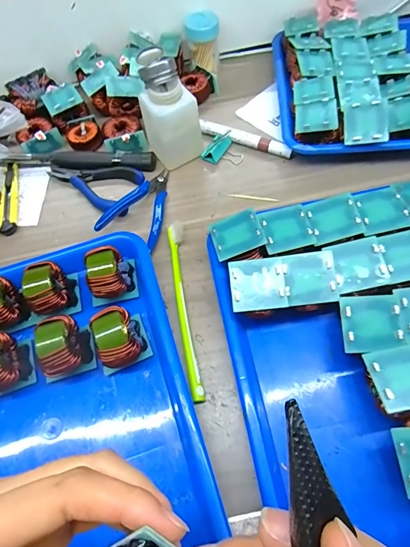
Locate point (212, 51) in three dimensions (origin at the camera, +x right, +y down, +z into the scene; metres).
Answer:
(0.011, -0.321, 0.513)

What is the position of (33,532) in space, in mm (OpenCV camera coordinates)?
(-56, 85, 116)

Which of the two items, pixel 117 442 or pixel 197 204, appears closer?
pixel 117 442

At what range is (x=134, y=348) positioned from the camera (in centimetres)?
30.2

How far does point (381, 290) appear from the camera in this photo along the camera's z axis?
0.295 m

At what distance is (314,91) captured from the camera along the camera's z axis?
1.381ft

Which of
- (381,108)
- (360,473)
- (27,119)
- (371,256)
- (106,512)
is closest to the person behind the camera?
(106,512)

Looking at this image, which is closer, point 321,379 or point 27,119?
point 321,379

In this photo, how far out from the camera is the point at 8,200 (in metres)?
0.440

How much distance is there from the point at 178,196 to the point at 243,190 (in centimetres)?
7.9

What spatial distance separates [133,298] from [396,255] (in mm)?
248

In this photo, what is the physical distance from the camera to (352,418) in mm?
293

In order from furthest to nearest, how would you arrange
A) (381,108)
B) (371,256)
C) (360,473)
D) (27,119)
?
(27,119) > (381,108) > (371,256) > (360,473)

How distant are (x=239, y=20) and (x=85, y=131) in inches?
10.74

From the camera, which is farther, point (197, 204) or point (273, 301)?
point (197, 204)

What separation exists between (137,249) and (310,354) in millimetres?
197

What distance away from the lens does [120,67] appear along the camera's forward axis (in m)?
0.482

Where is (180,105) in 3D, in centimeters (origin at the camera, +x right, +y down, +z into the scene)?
(-2.7, -18.4, 38.8)

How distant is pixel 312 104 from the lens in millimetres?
412

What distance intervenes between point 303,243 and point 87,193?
0.268 metres

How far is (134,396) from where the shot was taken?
317 mm

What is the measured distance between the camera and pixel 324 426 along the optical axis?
29.3 cm

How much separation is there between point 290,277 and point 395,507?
18.7 cm
